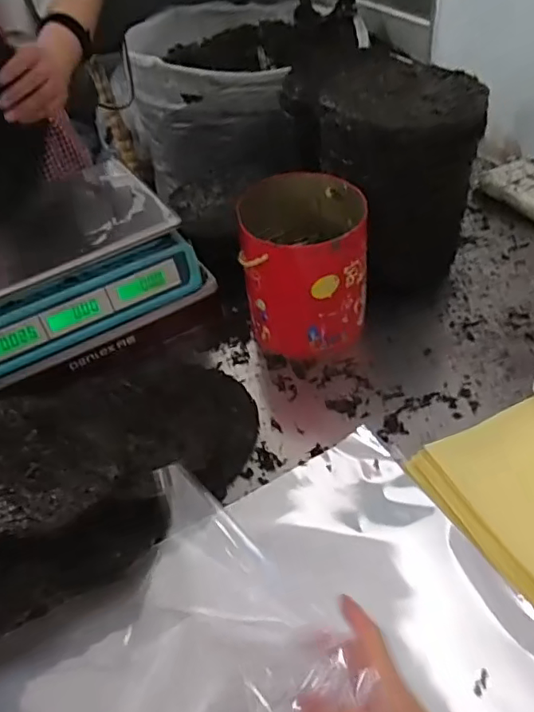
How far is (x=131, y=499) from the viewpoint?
0.527m

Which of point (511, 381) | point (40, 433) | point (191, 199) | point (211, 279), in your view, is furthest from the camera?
point (191, 199)

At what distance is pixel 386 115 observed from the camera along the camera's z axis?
2.091ft

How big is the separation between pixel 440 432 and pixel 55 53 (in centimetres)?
66.1

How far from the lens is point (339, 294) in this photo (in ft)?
2.236

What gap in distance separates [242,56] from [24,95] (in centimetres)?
69.2

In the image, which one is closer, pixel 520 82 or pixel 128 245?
pixel 128 245

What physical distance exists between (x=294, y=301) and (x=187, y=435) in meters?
0.207

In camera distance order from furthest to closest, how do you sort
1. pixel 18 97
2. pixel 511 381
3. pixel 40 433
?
pixel 511 381 > pixel 18 97 > pixel 40 433

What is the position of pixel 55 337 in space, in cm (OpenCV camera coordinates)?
(-25.8, -2.3, 67.8)

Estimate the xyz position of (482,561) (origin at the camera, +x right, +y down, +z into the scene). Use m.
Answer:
(0.198, 0.189, 0.511)

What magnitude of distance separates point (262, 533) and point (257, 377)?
22.4 centimetres

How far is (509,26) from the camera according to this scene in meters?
0.948

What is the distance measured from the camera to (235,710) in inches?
15.85

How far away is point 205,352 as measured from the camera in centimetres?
77.4

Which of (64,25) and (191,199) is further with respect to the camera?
(191,199)

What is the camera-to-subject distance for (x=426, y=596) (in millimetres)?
510

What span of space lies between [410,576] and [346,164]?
47.6 centimetres

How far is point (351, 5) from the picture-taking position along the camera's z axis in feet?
4.078

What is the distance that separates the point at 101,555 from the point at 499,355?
532 millimetres

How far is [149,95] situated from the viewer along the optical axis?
1.119 metres

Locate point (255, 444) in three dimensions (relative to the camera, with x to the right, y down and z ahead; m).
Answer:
(-0.014, 0.104, 0.655)
